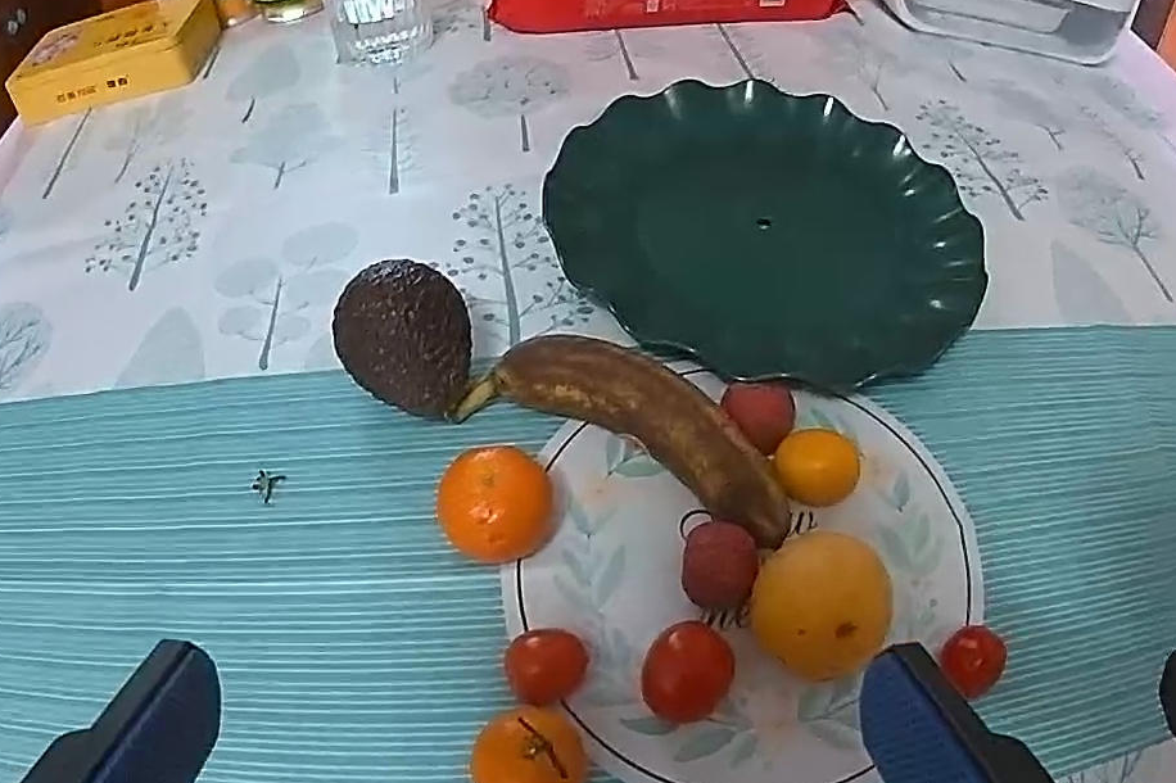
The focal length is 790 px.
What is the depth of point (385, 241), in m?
0.431
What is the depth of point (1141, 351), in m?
0.360
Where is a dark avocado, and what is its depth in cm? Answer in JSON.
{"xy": [402, 335], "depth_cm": 32.4}
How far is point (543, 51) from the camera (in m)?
0.542
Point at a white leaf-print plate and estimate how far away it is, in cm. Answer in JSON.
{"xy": [928, 575], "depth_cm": 30.1}
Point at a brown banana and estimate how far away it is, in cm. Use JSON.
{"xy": [652, 419], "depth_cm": 31.8}
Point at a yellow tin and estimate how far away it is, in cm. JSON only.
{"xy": [113, 53], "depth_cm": 52.9}
